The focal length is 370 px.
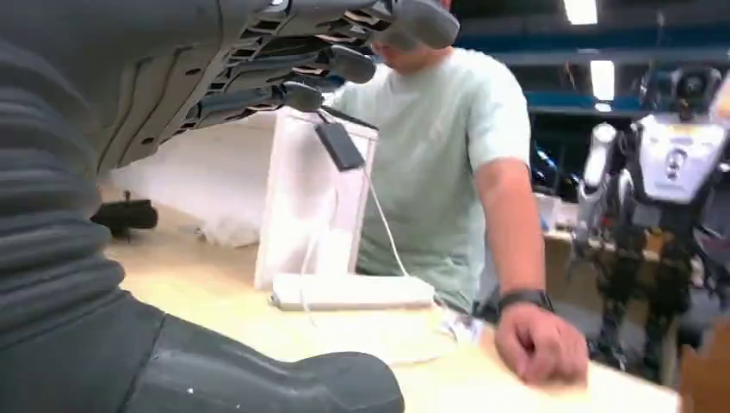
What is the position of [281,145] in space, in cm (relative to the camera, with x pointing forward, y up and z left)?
(44.0, 7.5, 10.8)

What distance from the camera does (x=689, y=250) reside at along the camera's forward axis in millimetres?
1578

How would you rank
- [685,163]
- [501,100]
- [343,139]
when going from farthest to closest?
[685,163], [501,100], [343,139]

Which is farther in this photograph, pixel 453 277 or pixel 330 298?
pixel 453 277

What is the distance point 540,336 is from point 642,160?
1657 mm

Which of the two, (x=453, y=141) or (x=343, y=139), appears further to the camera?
(x=453, y=141)

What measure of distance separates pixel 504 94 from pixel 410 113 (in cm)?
18.1

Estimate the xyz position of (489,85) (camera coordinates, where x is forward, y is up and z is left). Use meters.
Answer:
(0.688, 0.230, -0.221)

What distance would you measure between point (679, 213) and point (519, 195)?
150.1 centimetres

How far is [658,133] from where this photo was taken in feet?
5.276

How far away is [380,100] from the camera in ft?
2.549

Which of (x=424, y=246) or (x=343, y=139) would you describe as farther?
(x=424, y=246)

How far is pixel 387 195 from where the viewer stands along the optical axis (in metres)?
0.798

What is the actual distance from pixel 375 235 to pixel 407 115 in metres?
0.265

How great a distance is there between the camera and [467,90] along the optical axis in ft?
2.315

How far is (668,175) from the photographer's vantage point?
157.4 cm

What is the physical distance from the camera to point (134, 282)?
430 millimetres

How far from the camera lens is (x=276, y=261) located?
0.477 metres

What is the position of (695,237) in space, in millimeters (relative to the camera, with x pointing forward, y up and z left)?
(1582, -129, -1405)

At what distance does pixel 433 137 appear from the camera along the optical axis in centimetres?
73.7

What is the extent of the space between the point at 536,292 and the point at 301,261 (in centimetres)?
31.2

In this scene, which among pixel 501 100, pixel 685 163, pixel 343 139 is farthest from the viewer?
pixel 685 163

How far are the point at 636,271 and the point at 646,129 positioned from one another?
64.7 centimetres
